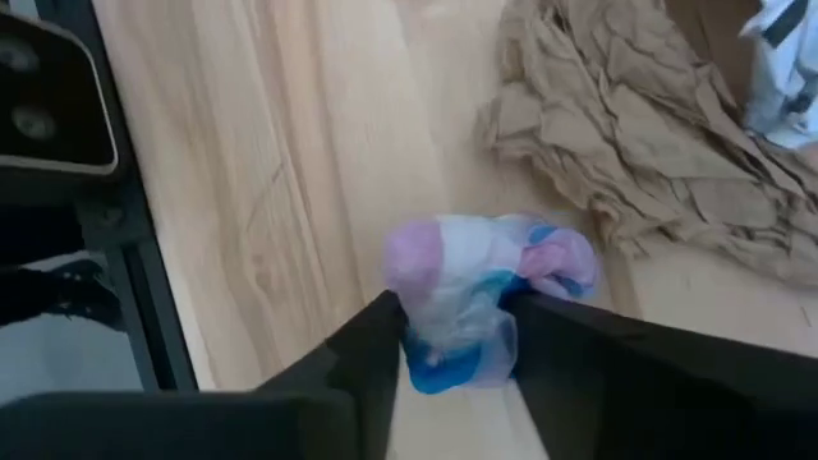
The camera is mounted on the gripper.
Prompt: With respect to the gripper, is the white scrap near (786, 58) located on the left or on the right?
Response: Right

